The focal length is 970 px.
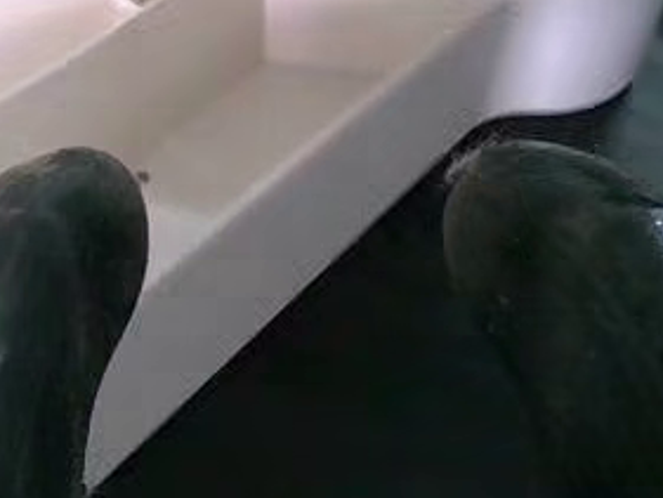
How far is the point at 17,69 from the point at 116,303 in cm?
10.9

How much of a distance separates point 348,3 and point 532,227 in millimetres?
128

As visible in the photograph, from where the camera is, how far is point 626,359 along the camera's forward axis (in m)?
0.070

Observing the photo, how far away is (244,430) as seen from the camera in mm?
165

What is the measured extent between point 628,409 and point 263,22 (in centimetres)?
15.4

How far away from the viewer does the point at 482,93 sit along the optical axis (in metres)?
0.203

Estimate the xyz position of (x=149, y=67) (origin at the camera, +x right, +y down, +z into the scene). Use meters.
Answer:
(-0.036, -0.036, 0.187)

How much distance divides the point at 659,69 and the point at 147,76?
0.395ft

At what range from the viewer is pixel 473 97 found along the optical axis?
0.655 ft

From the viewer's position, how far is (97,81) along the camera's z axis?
0.585 feet

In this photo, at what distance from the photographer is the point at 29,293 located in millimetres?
70

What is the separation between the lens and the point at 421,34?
20.1 cm

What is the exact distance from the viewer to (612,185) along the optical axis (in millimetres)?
83

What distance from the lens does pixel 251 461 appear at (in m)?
0.161

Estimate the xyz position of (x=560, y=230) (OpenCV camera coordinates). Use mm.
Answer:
(18, -2, 81)

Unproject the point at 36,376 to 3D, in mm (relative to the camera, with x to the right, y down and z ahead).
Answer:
(-21, 9, 66)

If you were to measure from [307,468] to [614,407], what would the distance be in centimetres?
9.4

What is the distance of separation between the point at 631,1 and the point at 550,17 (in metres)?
0.018
